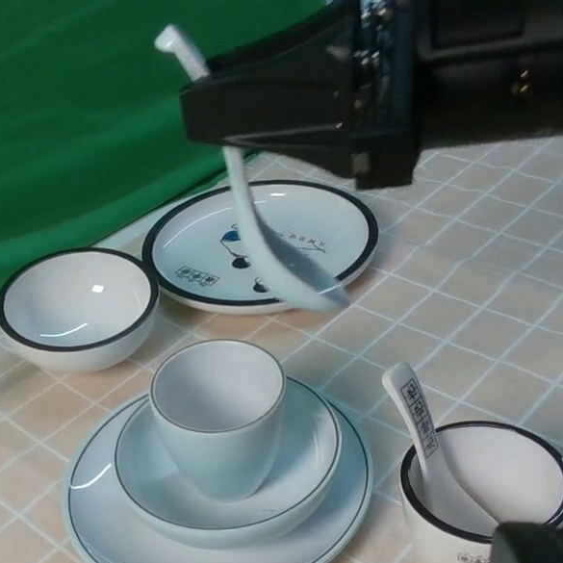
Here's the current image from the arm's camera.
Operator: If the fingers spread to 14 cm, is the cup too wide for them? Return a boolean.
Robot: False
Operator: Moving the bowl at pixel column 77, row 299 horizontally to reach the cup: right or left?
Robot: Right
